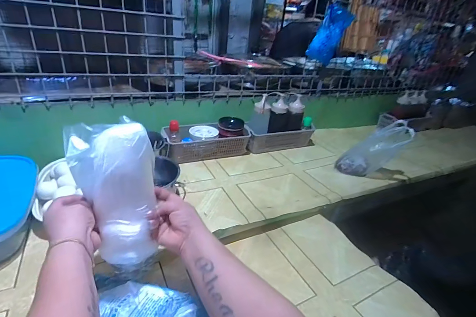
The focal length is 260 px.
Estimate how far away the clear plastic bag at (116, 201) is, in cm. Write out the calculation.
Edge pixels: (97, 124), (143, 262)
True span ≈ 24.8 cm
Span in the image = √((143 − 97)² + (262 − 124)²) = 145 px
Depth = focal length × true span ÷ span in the image = 260 × 24.8 ÷ 145 = 44.5 cm
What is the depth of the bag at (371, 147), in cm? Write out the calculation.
Edge pixels: (345, 174), (412, 128)
True span ≈ 27.0 cm
Span in the image = √((412 − 345)² + (174 − 128)²) = 81 px
Depth = focal length × true span ÷ span in the image = 260 × 27.0 ÷ 81 = 86.7 cm
